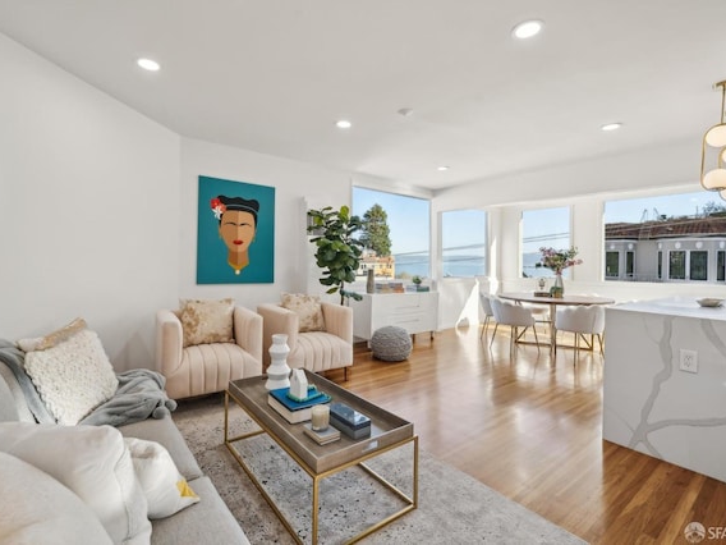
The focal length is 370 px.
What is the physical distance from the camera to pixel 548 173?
4929 millimetres

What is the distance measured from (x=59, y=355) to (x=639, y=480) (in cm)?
321

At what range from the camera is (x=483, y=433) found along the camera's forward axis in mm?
2634

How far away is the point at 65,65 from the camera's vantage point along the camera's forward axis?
98.8 inches

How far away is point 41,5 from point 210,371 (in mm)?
2439

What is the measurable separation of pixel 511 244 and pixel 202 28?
6570 mm

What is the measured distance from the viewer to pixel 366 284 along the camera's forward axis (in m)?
5.30

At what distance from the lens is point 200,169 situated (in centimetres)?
396

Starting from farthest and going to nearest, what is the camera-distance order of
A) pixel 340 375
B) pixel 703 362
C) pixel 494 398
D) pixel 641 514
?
pixel 340 375
pixel 494 398
pixel 703 362
pixel 641 514

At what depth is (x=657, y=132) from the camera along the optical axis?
141 inches

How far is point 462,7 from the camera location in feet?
6.21

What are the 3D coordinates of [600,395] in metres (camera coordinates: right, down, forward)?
(2.16, 1.12, 3.33)

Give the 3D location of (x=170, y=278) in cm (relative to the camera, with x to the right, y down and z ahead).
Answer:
(-192, 6, 364)

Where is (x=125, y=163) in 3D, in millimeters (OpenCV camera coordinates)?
(-2031, -935, 3121)

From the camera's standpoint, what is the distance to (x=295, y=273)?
4704mm

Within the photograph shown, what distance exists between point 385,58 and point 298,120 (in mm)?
1295

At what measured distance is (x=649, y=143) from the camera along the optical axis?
3.92 m

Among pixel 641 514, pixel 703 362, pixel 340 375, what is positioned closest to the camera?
pixel 641 514

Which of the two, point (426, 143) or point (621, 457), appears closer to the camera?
point (621, 457)

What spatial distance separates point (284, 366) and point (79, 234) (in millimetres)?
1902

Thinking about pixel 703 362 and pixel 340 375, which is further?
pixel 340 375

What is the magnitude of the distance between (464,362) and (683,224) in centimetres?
422

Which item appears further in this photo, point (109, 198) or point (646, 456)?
point (109, 198)
